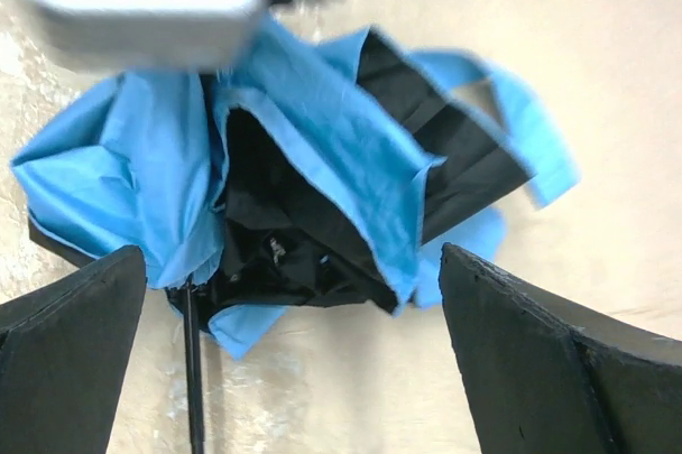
* **the blue fabric at (121, 168) lateral offset:** Left: 7 cm
* **the thin black shaft at (191, 316) lateral offset:** Left: 5 cm
* **depth at the thin black shaft at (191, 316):** 25 cm
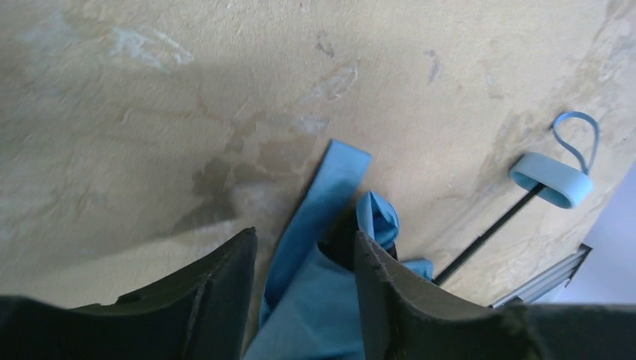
* **the strap at (573, 114) lateral offset:** Right: 23 cm
* **depth at the strap at (573, 114):** 29 cm
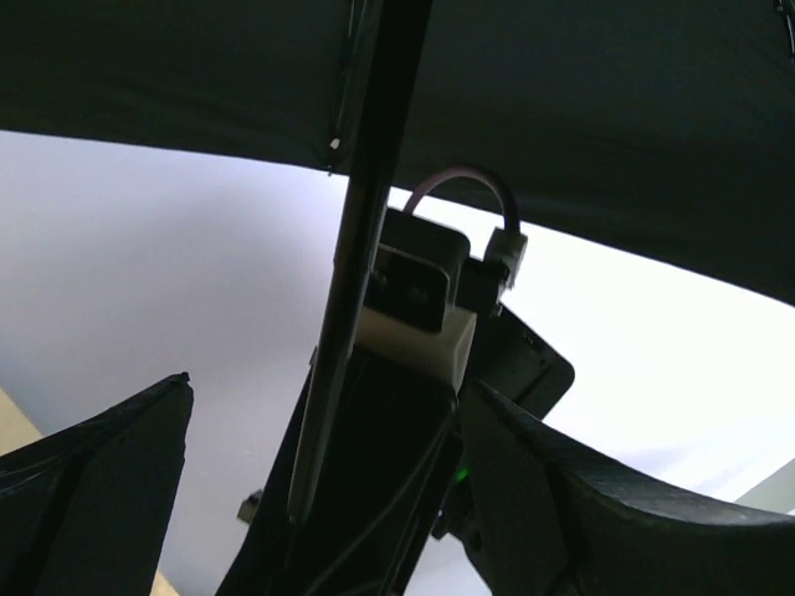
* **depth at the black shaft:** 15 cm
